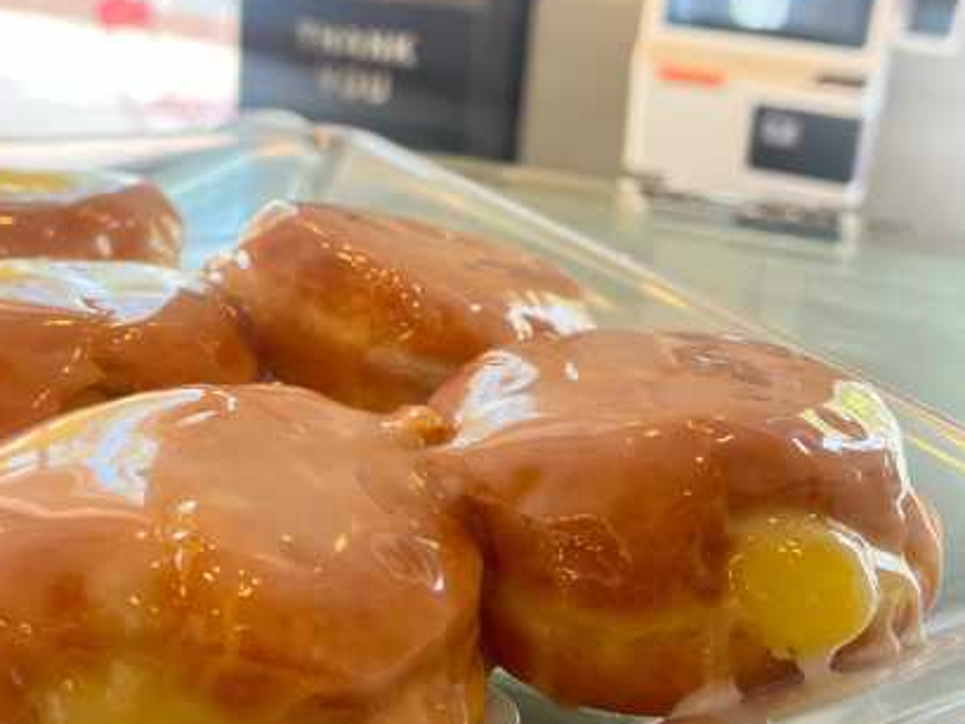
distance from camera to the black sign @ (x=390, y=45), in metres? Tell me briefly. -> Estimated at 4.01 meters.
